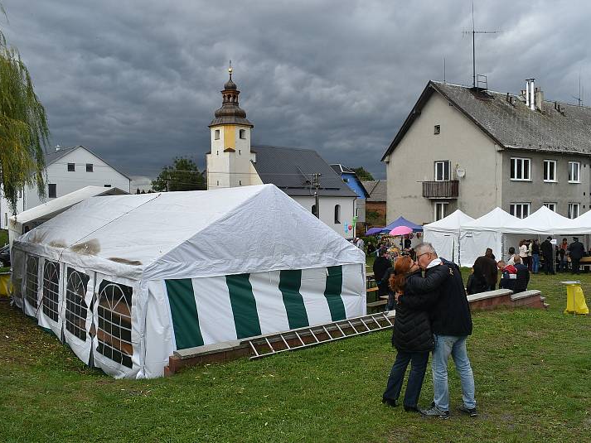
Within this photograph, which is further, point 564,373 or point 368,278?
point 368,278

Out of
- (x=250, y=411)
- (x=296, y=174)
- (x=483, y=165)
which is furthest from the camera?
(x=296, y=174)

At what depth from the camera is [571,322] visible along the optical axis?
37.3 ft

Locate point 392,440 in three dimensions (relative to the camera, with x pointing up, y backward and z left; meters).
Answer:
(-2.07, -5.33, -0.92)

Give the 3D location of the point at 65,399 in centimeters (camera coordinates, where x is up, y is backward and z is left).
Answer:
(-213, -677, 275)

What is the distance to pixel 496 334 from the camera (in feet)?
32.3

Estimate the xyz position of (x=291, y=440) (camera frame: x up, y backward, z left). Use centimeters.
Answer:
(-205, -530, 4)

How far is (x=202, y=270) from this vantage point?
924 centimetres

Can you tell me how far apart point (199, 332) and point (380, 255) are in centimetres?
664

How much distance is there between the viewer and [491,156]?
102 feet

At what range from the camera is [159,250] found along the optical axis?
9126mm

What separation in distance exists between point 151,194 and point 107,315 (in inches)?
197

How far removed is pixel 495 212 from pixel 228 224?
18.8 meters

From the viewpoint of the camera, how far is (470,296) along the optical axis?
12302 mm

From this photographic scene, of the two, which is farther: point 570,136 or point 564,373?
point 570,136

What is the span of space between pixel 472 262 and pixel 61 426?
2309 cm

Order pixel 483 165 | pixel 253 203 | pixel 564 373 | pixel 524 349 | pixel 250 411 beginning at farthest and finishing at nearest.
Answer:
pixel 483 165 > pixel 253 203 > pixel 524 349 > pixel 564 373 > pixel 250 411

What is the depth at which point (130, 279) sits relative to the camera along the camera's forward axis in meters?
8.79

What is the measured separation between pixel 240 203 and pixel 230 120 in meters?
50.4

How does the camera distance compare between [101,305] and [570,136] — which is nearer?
[101,305]

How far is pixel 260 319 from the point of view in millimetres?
9749

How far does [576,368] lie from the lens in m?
7.61

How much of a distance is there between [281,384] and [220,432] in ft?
5.78
